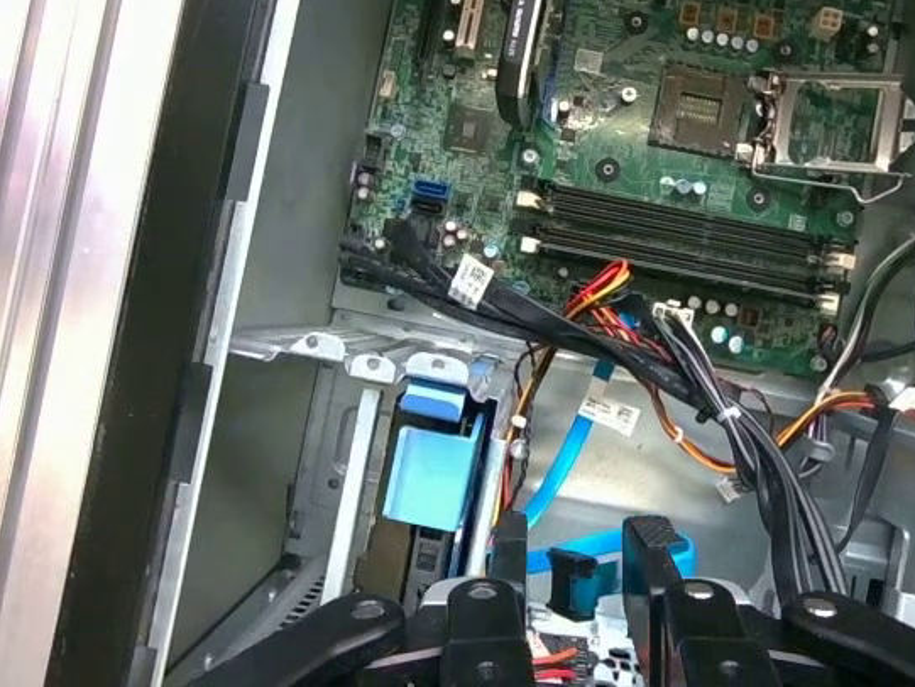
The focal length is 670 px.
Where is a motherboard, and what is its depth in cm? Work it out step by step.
Location: (601, 34)
Endpoints: (390, 29), (901, 140)
Span in pixels = √((901 - 390)² + (140 - 29)²) = 523 px
Physical span ≈ 24.7 cm
Depth = focal length × physical span / span in pixels = 670 × 24.7 / 523 = 31.6 cm
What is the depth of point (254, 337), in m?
0.202
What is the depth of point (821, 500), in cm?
29.2
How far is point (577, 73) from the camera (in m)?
0.331
